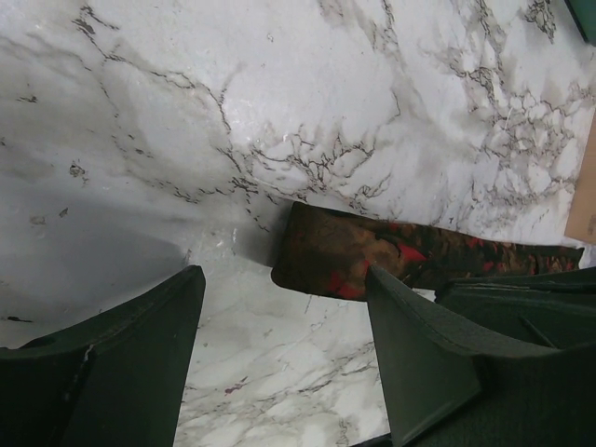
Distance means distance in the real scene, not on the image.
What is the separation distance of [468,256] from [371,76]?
0.580ft

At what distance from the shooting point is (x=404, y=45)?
19.1 cm

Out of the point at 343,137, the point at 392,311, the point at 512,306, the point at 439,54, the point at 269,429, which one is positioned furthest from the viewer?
the point at 269,429

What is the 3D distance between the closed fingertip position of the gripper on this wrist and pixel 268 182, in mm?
44

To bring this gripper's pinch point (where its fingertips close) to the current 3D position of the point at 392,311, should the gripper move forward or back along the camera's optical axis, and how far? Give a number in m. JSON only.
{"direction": "back", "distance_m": 0.043}

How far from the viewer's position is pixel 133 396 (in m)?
0.087

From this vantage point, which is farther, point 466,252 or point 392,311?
point 466,252

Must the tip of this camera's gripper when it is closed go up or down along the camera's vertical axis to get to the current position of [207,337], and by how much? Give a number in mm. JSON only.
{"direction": "down", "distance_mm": 34}

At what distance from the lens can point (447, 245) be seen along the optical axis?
0.870ft

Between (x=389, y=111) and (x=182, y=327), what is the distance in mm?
154

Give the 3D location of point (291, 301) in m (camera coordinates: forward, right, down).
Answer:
(0.204, -0.005, 0.041)

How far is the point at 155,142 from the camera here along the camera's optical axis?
0.131 meters

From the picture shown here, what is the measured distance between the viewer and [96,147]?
0.120 metres

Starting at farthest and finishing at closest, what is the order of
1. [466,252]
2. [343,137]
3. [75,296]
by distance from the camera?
1. [466,252]
2. [343,137]
3. [75,296]

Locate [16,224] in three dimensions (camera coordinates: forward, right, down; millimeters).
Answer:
(113, -89, -1)

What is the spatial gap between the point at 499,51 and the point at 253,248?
0.721ft

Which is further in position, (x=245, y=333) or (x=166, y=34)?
(x=245, y=333)

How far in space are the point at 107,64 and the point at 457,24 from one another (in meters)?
0.194

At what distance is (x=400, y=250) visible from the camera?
17.8 centimetres

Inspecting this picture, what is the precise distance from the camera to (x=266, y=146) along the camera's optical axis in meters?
0.160

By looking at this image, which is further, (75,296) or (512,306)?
(512,306)

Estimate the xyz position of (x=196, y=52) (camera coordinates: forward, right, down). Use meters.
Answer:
(0.129, -0.037, -0.062)

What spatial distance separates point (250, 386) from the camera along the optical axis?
0.207 meters

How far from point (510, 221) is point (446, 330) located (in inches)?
13.30

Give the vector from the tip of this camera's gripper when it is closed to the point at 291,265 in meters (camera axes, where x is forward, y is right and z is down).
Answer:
(0.013, 0.002, -0.002)

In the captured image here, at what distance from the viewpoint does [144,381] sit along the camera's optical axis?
94mm

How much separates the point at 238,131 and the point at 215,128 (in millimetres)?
10
